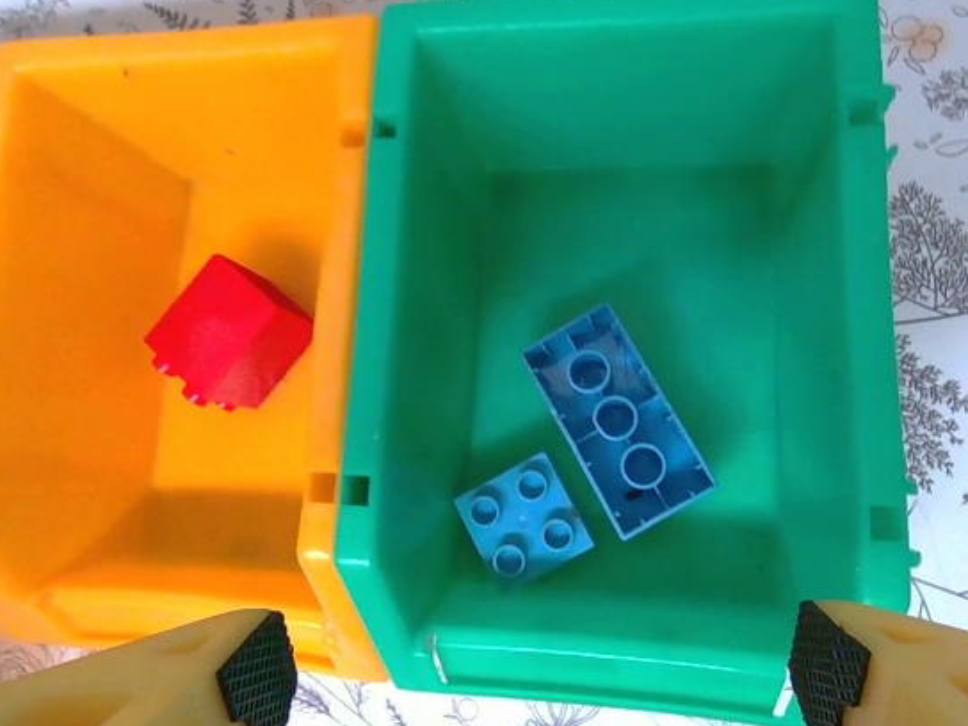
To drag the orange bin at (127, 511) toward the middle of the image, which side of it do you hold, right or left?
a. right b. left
a. right
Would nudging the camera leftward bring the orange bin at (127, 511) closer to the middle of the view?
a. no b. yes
b. yes
